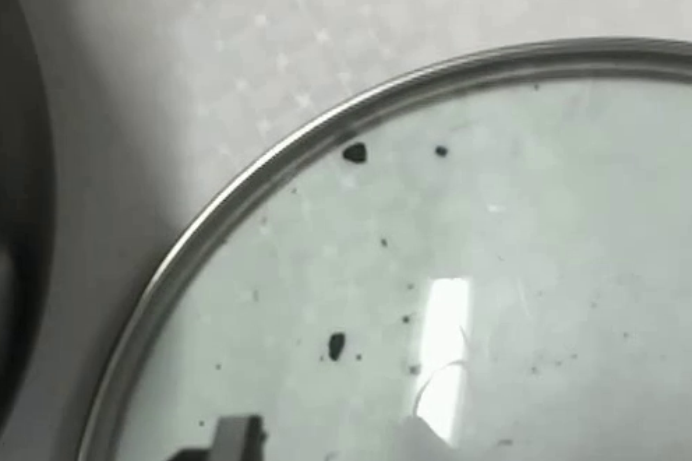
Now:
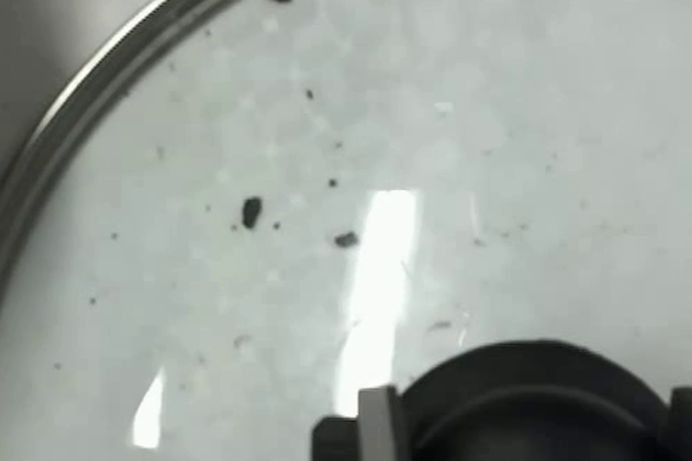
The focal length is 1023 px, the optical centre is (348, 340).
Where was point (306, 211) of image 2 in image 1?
[383, 344]
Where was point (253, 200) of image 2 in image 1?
[337, 335]
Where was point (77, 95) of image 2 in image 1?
[184, 249]
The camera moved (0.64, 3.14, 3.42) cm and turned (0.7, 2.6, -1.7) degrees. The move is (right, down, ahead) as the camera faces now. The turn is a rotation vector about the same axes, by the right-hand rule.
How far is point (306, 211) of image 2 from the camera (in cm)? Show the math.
Match in image 1: (383, 344)
Lens distortion: small
Without the rotation = (383, 344) rotated by (-0.7, -2.6, 1.7) degrees = (336, 357)
Shift in y = 357 − 211 = 146 px
Pixels from centre = 357 − 340 = 17 px
Depth = (focal length × move down − pixels from centre × move ahead) ÷ shift = (1023 × 3.14 − 17 × 3.42) ÷ 146 = (3212.22 − 58.14) ÷ 146 = 3154.08 ÷ 146 = 21.6 cm
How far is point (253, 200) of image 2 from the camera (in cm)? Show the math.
Match in image 1: (337, 335)
Lens distortion: small
Without the rotation = (337, 335) rotated by (-0.7, -2.6, 1.7) degrees = (290, 346)
Shift in y = 346 − 200 = 146 px
Pixels from centre = 346 − 340 = 6 px
Depth = (focal length × move down − pixels from centre × move ahead) ÷ shift = (1023 × 3.14 − 6 × 3.42) ÷ 146 = (3212.22 − 20.52) ÷ 146 = 3191.7 ÷ 146 = 21.9 cm
